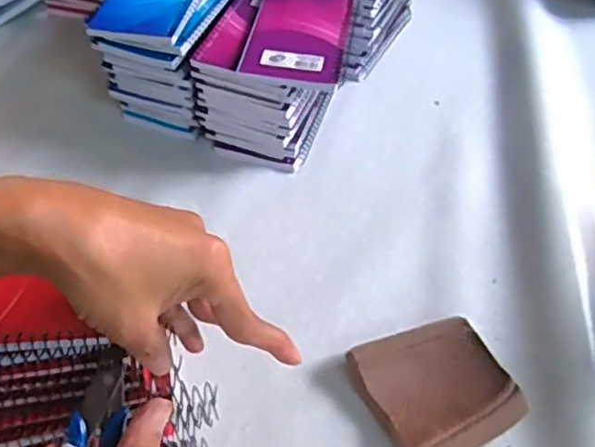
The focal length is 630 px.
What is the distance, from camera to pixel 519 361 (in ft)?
1.559

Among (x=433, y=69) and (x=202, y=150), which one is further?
(x=433, y=69)

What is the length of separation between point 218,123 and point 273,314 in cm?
19.2

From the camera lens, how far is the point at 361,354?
44.9 cm

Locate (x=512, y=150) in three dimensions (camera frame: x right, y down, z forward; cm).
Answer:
(19.3, -6.9, 60.4)

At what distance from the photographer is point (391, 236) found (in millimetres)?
547

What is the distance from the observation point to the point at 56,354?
312mm

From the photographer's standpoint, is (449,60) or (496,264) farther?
(449,60)

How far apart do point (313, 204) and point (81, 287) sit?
0.341 meters

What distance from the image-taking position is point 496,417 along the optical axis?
43.0 cm

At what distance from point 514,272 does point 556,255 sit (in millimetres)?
34

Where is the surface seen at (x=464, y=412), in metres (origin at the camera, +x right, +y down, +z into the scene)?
(0.103, 0.119, 0.430)

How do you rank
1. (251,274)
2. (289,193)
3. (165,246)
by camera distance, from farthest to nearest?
(289,193) → (251,274) → (165,246)

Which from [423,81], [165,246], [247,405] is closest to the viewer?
[165,246]

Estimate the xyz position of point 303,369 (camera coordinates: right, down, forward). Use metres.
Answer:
(0.002, 0.102, 0.461)

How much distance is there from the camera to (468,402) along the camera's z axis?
1.425 feet

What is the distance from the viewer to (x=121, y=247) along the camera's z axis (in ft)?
0.813

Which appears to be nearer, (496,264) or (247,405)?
(247,405)

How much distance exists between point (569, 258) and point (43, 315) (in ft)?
1.296

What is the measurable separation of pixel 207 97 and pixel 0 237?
351 millimetres

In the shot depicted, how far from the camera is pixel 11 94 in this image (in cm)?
64.3

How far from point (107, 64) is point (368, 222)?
0.279 m

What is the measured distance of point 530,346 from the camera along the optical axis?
483 mm
